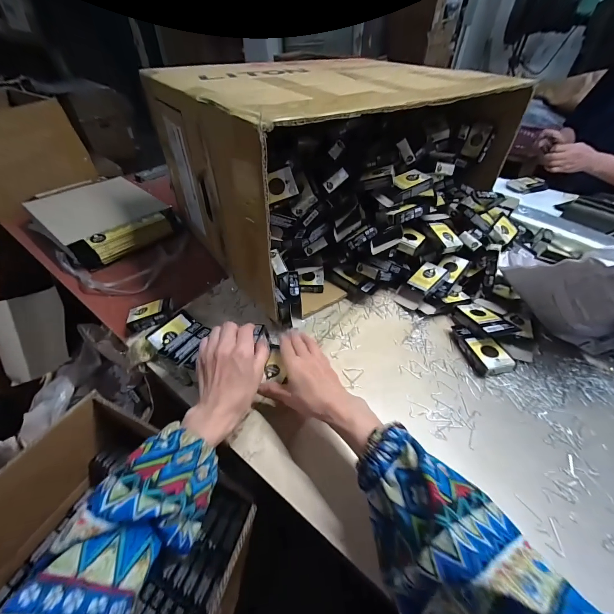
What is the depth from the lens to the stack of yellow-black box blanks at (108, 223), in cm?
72.0
